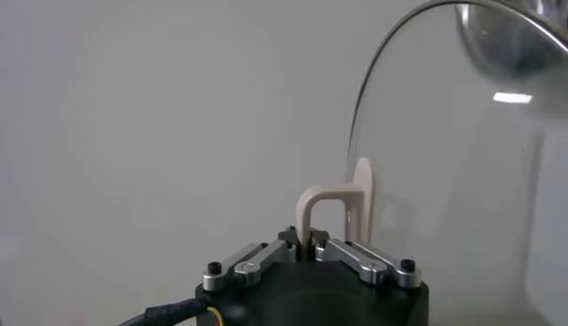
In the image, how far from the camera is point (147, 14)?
0.591 metres

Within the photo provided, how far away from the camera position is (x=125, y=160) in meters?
0.670

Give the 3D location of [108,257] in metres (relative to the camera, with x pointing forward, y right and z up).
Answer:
(0.752, -0.464, -0.238)

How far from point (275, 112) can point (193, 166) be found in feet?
0.745

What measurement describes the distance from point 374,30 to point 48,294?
1088mm

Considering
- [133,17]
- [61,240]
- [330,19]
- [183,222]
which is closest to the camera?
[330,19]

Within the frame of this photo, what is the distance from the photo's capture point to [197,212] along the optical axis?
0.679 m

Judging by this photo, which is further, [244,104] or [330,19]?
[244,104]

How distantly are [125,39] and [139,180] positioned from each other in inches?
12.02

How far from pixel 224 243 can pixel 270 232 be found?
11.6 cm

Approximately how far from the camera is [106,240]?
743mm

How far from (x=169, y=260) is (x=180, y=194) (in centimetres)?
17.3

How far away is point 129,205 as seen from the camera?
0.695m

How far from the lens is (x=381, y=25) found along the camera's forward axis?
51.6cm

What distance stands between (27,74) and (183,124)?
1.232 ft

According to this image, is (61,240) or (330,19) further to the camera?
(61,240)

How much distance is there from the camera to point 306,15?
0.534m

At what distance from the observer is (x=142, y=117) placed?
2.081 ft

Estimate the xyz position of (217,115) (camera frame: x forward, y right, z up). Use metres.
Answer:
(0.615, -0.146, 0.106)

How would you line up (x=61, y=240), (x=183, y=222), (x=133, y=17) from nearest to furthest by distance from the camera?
(x=133, y=17)
(x=183, y=222)
(x=61, y=240)

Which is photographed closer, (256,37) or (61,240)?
(256,37)

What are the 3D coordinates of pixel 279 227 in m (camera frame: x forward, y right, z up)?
(0.656, -0.017, -0.138)

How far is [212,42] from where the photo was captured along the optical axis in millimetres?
580
